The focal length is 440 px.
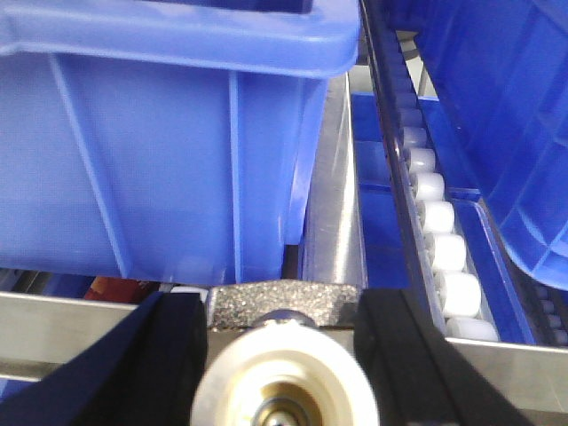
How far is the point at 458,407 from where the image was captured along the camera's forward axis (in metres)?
0.07

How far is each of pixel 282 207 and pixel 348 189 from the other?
0.10 metres

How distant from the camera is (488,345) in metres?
0.24

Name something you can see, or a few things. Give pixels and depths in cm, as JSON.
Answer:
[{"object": "valve", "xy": [282, 377], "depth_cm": 9.3}, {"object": "blue box", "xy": [169, 151], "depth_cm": 20.5}]

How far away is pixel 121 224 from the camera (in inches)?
9.53

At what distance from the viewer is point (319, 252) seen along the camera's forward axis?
0.908 ft

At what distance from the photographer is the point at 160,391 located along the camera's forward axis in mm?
76

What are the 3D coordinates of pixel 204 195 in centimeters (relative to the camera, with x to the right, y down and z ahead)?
(-3.5, 0.1, 22.5)

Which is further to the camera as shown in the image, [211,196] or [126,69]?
[211,196]

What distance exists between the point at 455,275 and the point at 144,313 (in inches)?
10.44

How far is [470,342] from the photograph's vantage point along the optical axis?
9.48 inches

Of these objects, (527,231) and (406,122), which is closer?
(527,231)

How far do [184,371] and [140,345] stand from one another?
0.41 inches

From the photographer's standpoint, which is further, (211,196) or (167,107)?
(211,196)

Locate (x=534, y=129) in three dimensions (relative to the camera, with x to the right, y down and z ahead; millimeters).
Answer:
(169, -42, 289)

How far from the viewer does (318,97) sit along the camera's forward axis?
7.21 inches

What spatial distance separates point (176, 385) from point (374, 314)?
0.04 meters

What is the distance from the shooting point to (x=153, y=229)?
0.24 metres
